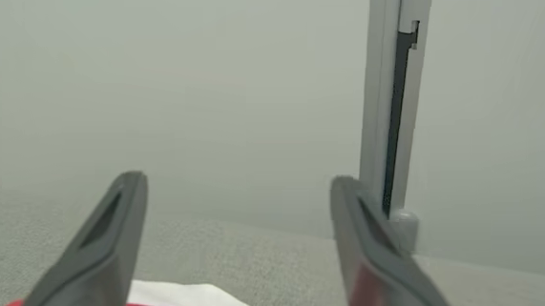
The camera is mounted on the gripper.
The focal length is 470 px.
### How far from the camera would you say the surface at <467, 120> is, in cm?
around 59.7 cm

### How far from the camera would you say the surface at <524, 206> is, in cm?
around 61.9 cm

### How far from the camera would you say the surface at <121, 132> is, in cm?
around 77.4 cm

